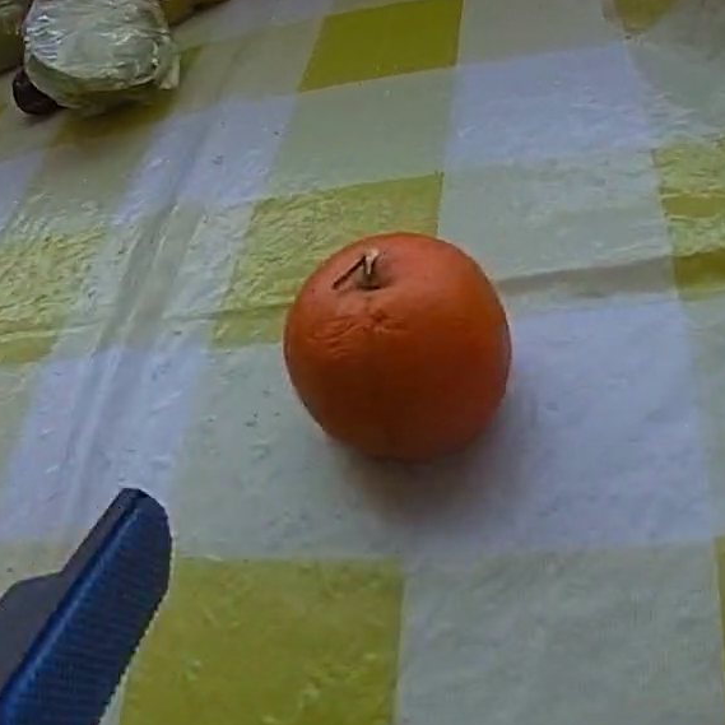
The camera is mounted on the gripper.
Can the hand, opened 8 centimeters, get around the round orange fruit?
yes
